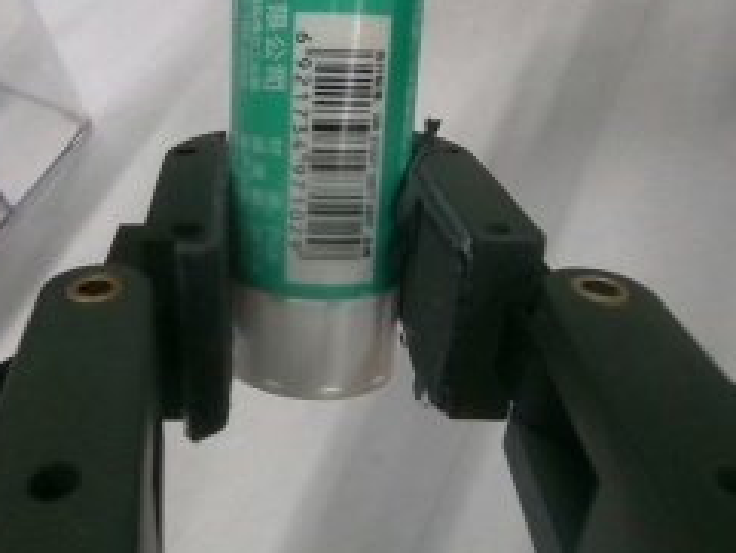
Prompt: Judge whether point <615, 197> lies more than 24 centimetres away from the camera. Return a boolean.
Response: False

